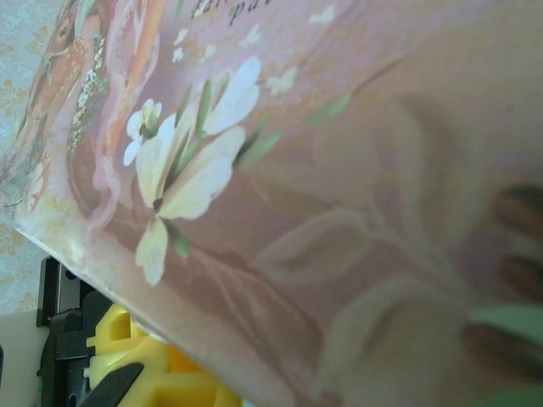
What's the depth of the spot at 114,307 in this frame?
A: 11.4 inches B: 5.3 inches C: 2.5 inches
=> B
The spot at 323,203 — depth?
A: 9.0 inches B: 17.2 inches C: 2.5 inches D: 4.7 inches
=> C
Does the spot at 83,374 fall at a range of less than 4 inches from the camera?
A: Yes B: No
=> B
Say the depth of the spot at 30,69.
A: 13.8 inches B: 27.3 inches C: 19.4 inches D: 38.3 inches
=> C
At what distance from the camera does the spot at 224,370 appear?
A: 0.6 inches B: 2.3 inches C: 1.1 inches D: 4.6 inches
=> B
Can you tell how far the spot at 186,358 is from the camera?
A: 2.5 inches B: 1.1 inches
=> A
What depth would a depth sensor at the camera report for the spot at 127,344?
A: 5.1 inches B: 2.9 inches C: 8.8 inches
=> A
